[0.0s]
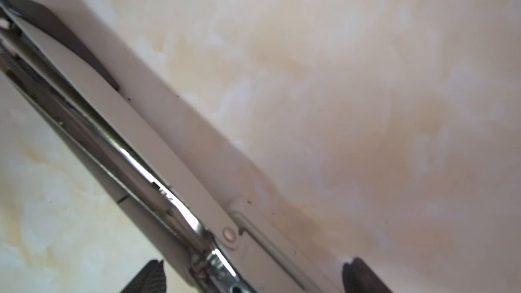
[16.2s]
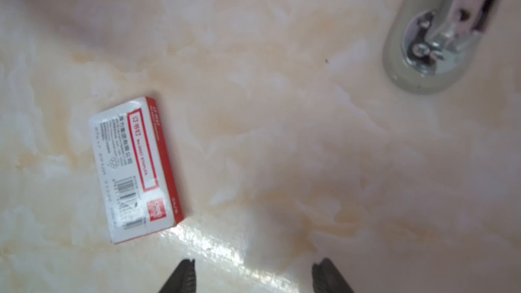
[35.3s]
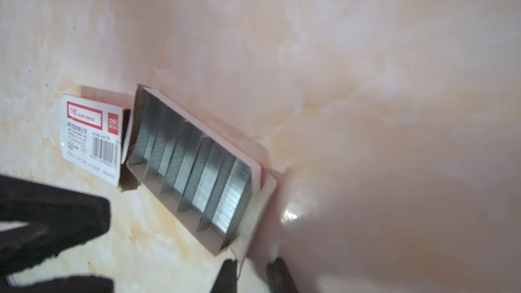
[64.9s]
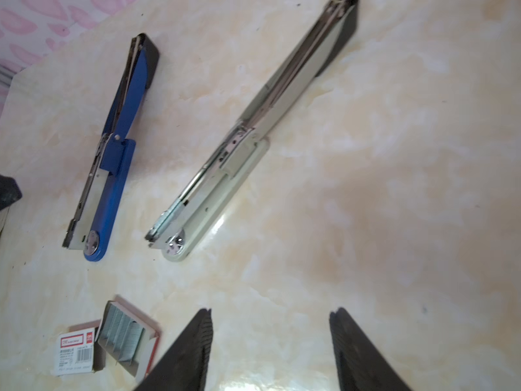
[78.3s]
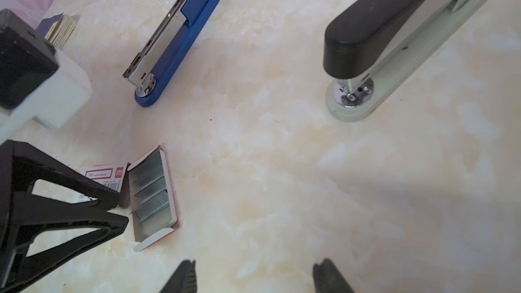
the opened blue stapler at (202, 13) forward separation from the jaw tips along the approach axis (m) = 0.267
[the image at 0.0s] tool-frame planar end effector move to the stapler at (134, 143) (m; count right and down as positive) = [-0.045, -0.037]
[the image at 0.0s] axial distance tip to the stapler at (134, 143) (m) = 0.027
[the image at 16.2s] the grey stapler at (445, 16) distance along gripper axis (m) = 0.044
